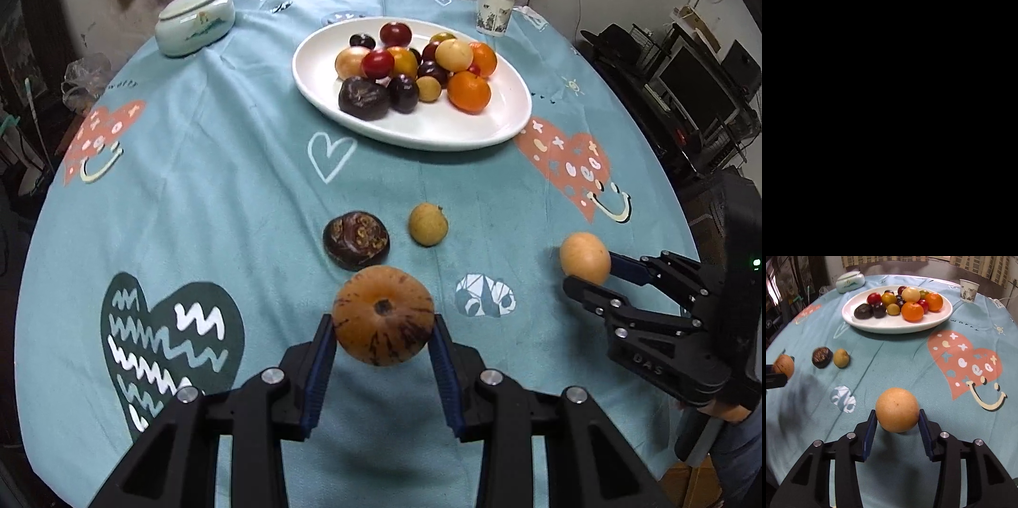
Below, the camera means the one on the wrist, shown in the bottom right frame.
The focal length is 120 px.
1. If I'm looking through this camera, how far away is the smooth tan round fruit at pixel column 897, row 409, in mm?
99 millimetres
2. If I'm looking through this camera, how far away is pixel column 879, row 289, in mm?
283 millimetres
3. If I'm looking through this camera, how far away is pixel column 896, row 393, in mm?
109 millimetres
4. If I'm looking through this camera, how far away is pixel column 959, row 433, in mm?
119 millimetres
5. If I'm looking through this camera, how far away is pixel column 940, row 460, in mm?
61 millimetres
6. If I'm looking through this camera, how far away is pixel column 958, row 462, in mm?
46 millimetres
